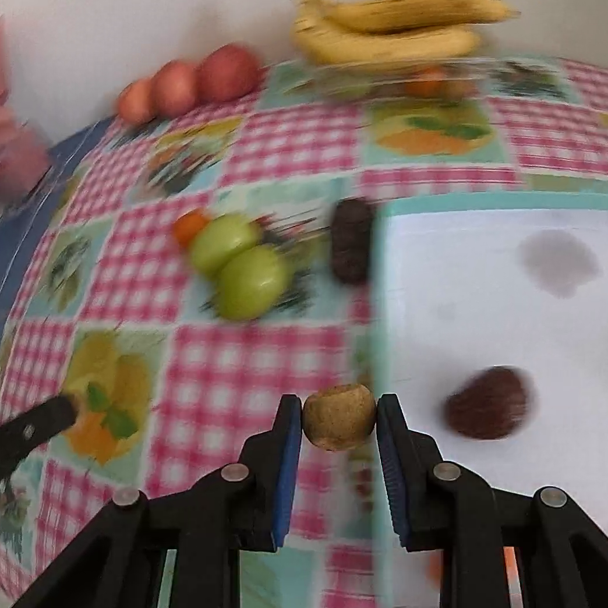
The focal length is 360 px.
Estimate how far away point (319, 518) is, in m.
0.17
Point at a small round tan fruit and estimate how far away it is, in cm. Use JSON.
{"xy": [338, 416], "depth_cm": 11.5}
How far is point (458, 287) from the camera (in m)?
0.20
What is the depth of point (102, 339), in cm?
24.7
